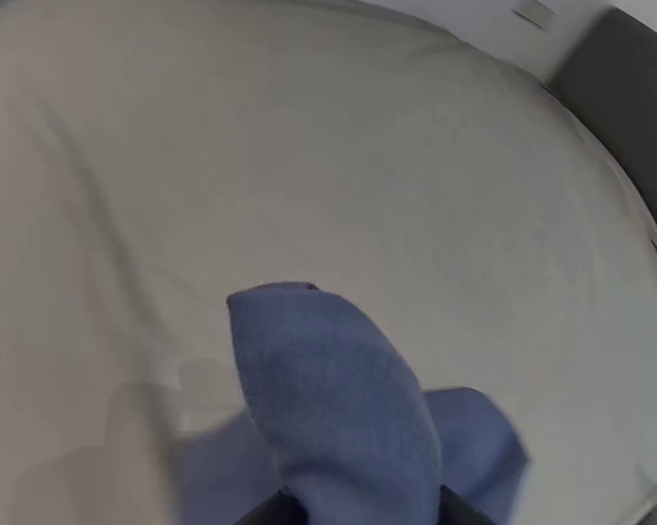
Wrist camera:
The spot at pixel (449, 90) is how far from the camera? 75.7 cm.
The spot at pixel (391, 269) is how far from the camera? 37.3 cm.
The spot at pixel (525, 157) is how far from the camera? 68.4 cm.
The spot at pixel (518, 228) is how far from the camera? 50.5 cm.
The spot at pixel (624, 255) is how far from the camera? 61.9 cm.
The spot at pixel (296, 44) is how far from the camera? 66.2 cm.
